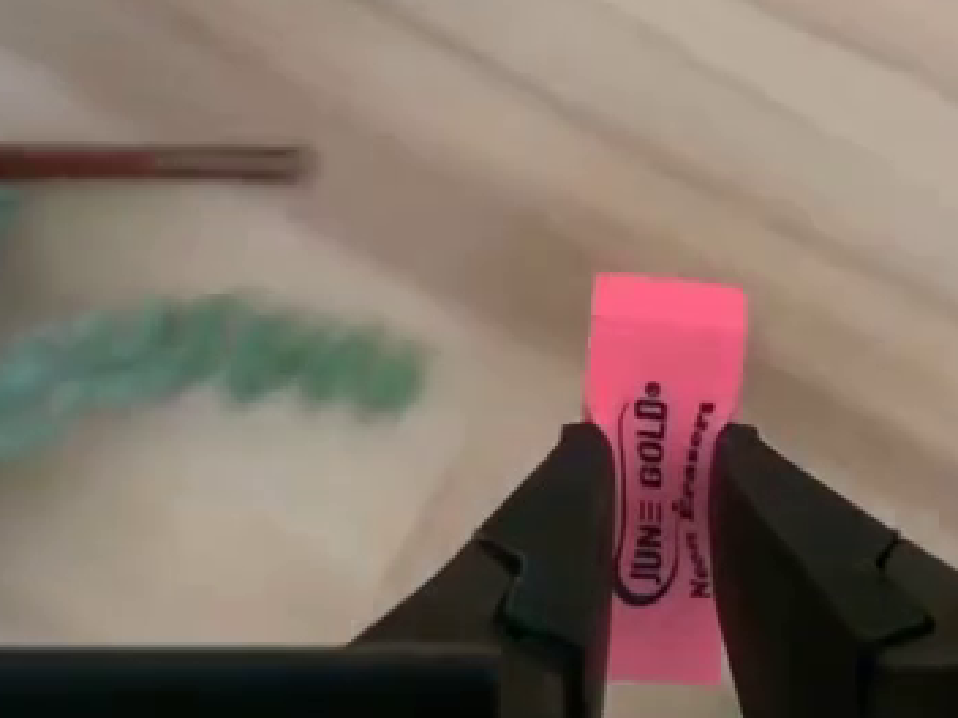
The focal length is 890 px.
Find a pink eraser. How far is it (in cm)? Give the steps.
Pixel: (665, 322)
Edge pixels: (642, 681), (670, 282)
Size in pixels = √((670 − 642)² + (681 − 282)²) = 400 px
Real size ≈ 4.9 cm
Distance = focal length × real size ÷ size in pixels = 890 × 4.9 ÷ 400 = 10.9 cm
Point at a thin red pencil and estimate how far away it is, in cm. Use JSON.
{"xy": [243, 167], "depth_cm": 19.4}
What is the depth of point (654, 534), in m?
0.106
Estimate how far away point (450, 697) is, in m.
0.035
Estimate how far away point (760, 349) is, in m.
0.191
